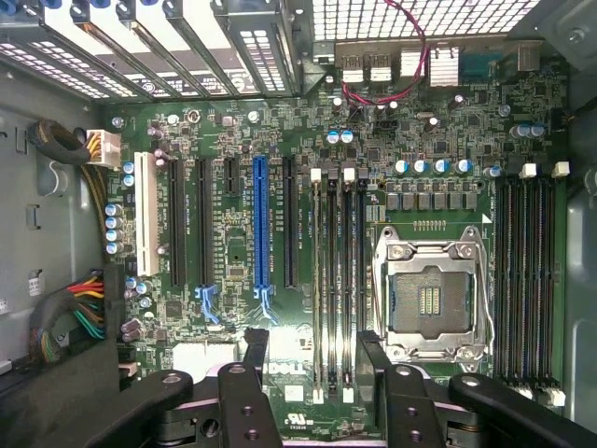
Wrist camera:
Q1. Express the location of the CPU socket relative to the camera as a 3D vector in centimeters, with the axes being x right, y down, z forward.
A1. [9.3, 6.2, 25.3]

